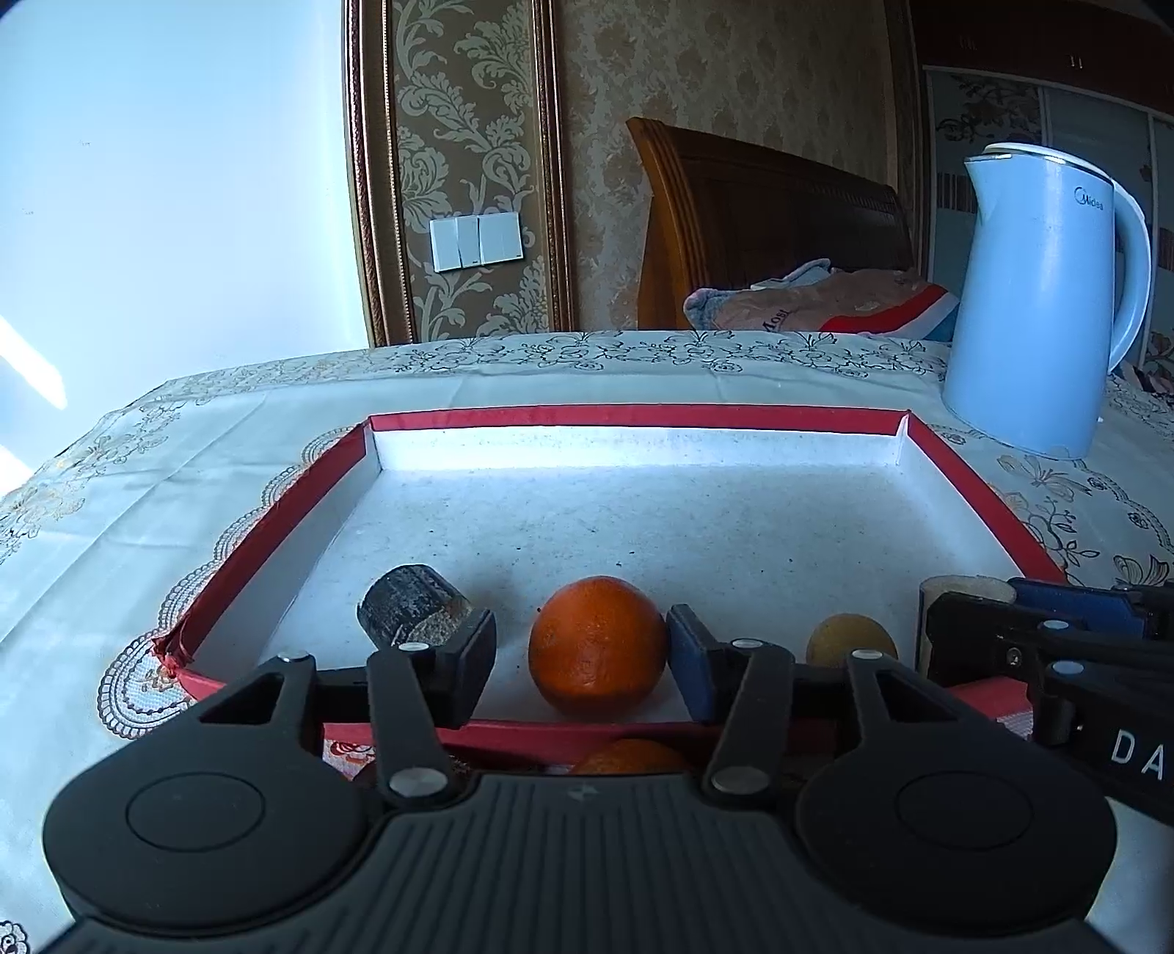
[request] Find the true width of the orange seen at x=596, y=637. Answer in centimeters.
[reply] That'd be about 3.7 cm.
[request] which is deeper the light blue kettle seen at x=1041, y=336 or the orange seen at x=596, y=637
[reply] Looks like the light blue kettle.
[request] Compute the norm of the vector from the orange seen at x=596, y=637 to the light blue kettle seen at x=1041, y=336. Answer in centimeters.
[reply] 39.0 cm or so.
